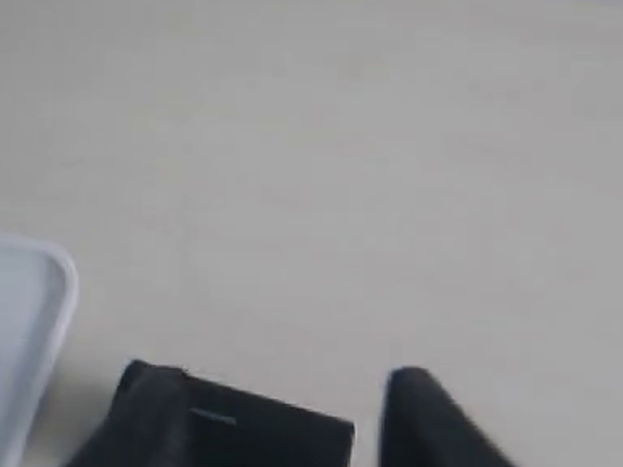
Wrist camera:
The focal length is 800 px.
In this image, the depth of pixel (x=174, y=28) is roughly 20 inches.
The difference in camera distance, pixel (x=518, y=89) minus pixel (x=177, y=428), is 15 inches.
Measured from the camera, the farther of pixel (x=93, y=18) and pixel (x=38, y=206) is pixel (x=93, y=18).
The distance from the camera to pixel (x=570, y=101) is 19 inches.
Pixel (x=511, y=89) is at a depth of 19 inches.
A string stretched from pixel (x=518, y=89) to pixel (x=38, y=206) would measure 11 inches.
A straight line from pixel (x=511, y=89) to pixel (x=177, y=428) would be 17 inches long.
